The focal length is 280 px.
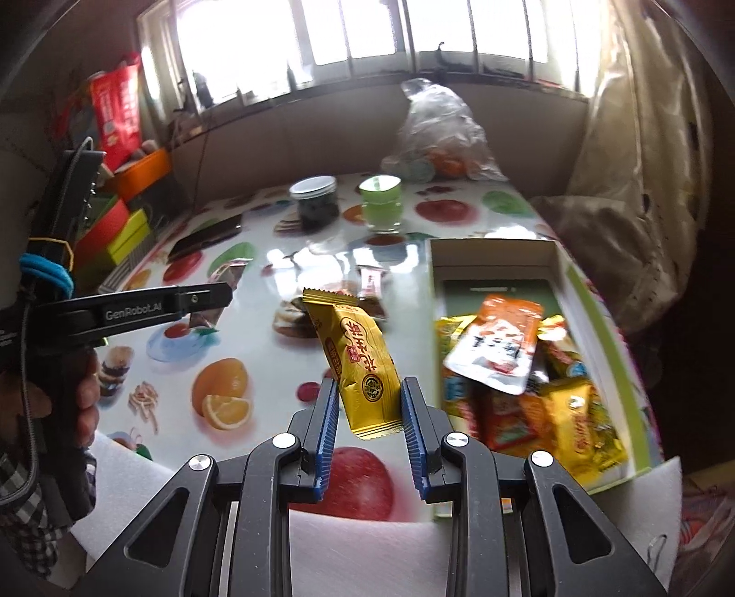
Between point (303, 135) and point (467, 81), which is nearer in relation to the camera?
point (467, 81)

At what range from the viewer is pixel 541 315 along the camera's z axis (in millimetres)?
211

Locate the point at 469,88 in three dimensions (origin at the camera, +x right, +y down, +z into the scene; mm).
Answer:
(225, -490, 445)

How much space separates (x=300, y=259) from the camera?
1.158 feet

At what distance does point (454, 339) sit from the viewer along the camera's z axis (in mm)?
201

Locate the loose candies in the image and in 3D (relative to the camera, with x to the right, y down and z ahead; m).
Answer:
(367, 294), at (0.001, -0.017, 0.259)

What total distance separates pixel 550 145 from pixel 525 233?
40.9cm

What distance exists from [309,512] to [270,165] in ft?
2.279

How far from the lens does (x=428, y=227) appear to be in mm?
366

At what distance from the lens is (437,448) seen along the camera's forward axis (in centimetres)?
7.5

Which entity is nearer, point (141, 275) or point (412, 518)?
point (412, 518)

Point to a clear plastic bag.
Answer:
(440,137)

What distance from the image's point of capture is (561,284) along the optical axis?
9.55 inches

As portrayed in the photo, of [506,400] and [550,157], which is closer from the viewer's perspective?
[506,400]

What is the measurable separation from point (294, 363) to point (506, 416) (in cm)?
17.4

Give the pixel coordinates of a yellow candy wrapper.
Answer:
(356, 362)

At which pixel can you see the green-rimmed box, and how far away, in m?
(432, 285), 0.230 m

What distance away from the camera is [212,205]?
0.610m

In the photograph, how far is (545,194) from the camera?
565 millimetres

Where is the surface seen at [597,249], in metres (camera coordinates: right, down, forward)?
(0.477, -0.131, 0.428)

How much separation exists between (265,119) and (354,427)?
69.8 centimetres
